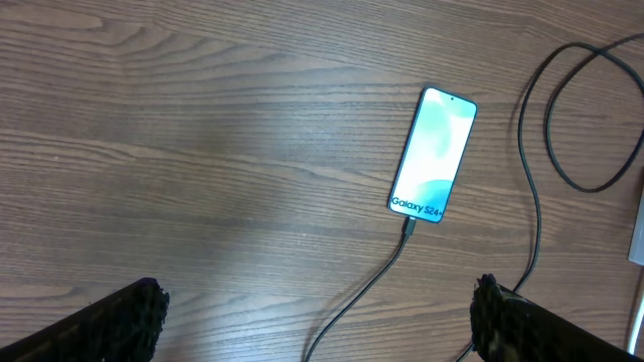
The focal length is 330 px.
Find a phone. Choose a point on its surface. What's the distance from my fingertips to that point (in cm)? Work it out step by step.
Where the fingertips would meet: at (319, 297), depth ≈ 9.5 cm
Phone: at (446, 112), depth ≈ 39.8 cm
Forward = object depth − fingertip depth = 39.8 − 9.5 = 30.3 cm
Right of the fingertips ≈ 15.1 cm
Down from the fingertips ≈ -11.8 cm
Total distance = √(forward² + right² + down²) = √(30.3² + 15.1² + (-11.8)²) = 35.9 cm
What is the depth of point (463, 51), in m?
0.402
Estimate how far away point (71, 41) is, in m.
0.325
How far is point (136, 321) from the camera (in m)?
0.083
